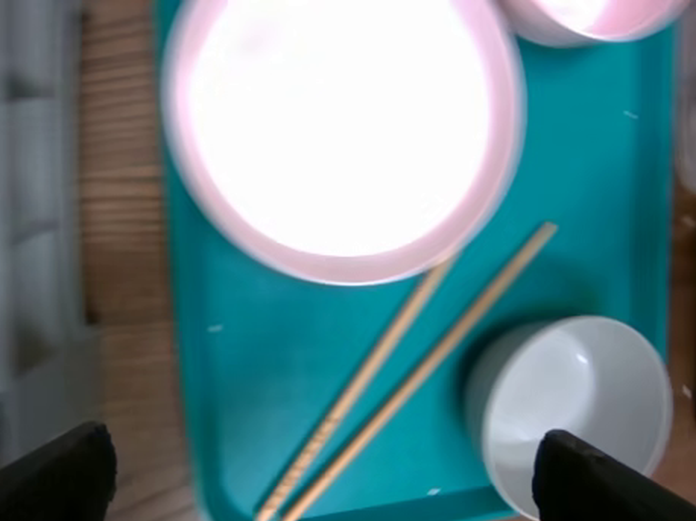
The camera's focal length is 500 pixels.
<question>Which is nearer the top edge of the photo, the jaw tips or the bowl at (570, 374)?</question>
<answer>The bowl at (570, 374)</answer>
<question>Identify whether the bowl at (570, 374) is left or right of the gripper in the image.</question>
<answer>Right</answer>
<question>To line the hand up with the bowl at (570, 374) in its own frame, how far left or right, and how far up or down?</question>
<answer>Right: 0.158m, then down: 0.125m</answer>
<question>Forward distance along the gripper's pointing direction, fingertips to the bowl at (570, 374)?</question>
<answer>0.186m</answer>
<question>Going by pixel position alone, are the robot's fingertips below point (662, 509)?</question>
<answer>No</answer>
